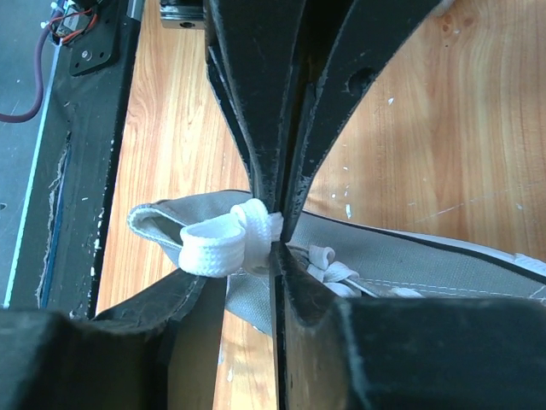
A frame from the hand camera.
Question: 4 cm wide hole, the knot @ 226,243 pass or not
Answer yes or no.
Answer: Yes

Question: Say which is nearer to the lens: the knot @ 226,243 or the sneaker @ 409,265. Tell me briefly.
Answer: That's the knot.

